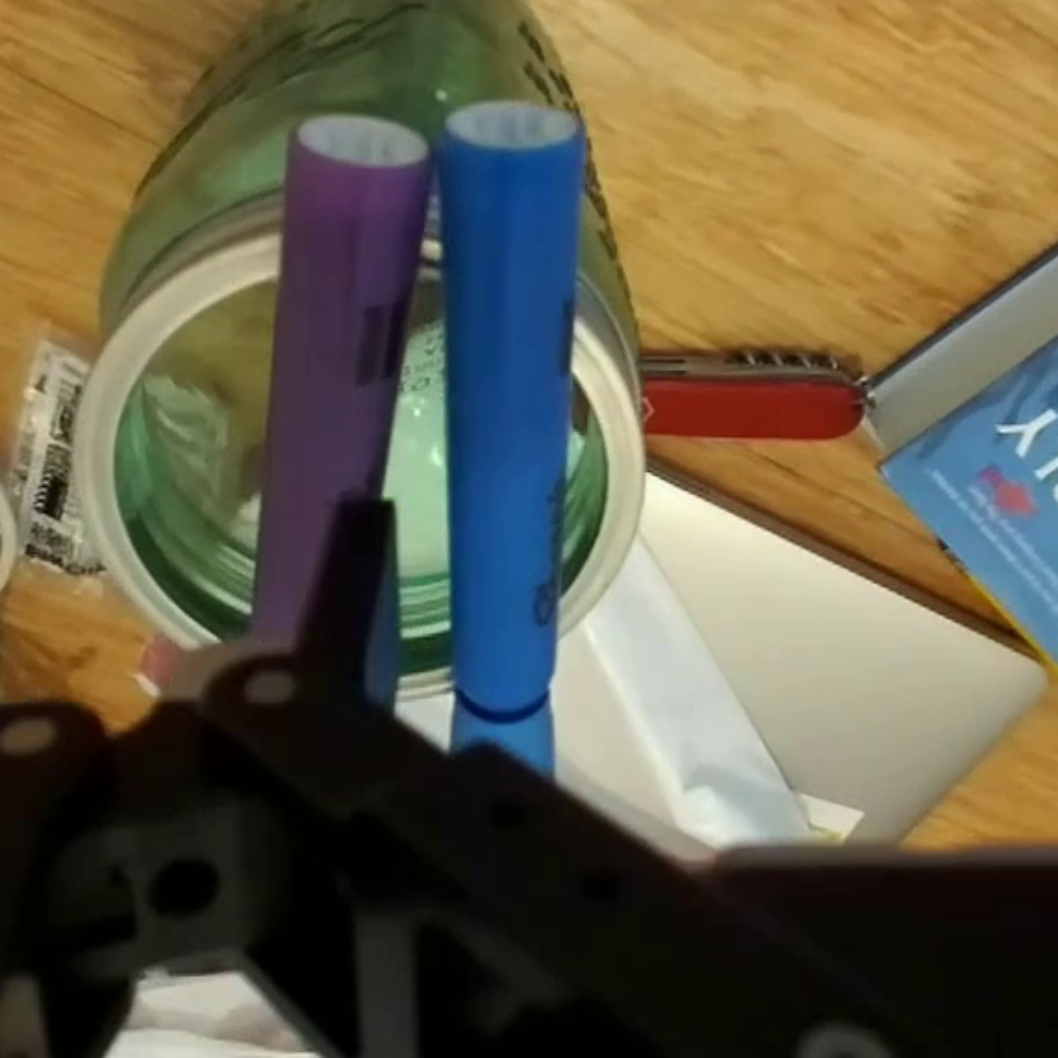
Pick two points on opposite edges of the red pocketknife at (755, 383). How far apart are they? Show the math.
Actual size ≈ 2.6 cm
Endpoints: (755, 347), (755, 440)
Size in the image = 440 - 347 = 93 px
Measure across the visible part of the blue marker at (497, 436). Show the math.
Actual size ≈ 1.6 cm
Endpoints: (447, 435), (568, 439)
Size in the image = √((568 - 447)² + (439 - 435)²) = 121 px
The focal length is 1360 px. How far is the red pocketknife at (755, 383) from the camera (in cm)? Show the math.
Depth = focal length × actual size / size in the image = 1360 × 2.6 / 93 = 38.0 cm
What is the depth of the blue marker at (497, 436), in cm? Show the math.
Depth = focal length × actual size / size in the image = 1360 × 1.6 / 121 = 18.0 cm
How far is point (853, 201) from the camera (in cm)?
36.3
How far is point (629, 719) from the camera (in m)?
0.388
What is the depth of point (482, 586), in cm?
19.2
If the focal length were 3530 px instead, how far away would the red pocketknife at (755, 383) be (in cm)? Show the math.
Depth = focal length × actual size / size in the image = 3530 × 2.6 / 93 = 98.7 cm
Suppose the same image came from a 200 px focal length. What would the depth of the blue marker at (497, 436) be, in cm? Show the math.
Depth = focal length × actual size / size in the image = 200 × 1.6 / 121 = 2.6 cm
